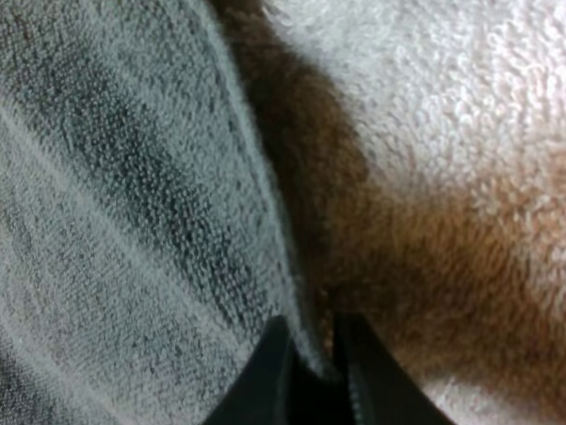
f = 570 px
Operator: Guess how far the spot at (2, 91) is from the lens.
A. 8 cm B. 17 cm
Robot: B
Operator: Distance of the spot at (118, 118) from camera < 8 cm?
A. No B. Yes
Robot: A
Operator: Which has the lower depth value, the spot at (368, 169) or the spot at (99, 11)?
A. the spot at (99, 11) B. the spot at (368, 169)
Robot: B
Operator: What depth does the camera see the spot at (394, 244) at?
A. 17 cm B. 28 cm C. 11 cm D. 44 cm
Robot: C
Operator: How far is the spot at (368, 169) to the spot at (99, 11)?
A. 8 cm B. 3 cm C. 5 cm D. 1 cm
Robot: A
